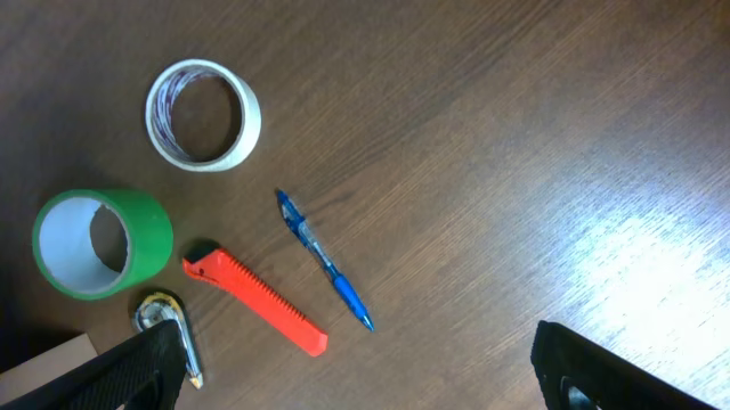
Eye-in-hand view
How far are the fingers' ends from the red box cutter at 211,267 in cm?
Around 26.1 centimeters to the red box cutter.

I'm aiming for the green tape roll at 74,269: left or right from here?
Left, that's it.

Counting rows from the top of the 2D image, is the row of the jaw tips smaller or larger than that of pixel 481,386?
The row number is smaller for the jaw tips.

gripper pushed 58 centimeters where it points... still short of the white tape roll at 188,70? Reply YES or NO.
NO

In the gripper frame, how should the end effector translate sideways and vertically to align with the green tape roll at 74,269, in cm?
Aligning the claw with the green tape roll at 74,269 in the tool frame takes 24.7 centimeters to the left and 11.0 centimeters down.

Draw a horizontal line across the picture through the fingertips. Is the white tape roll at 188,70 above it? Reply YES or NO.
YES.

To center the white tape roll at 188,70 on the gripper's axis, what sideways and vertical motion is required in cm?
Needs 14.5 centimeters to the left and 4.6 centimeters up to point at the white tape roll at 188,70.

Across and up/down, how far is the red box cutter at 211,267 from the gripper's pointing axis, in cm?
Aligning the claw with the red box cutter at 211,267 in the gripper's frame takes 13.2 centimeters to the left and 11.1 centimeters down.

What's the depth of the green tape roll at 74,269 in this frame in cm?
The green tape roll at 74,269 sits about 31.4 centimeters away.

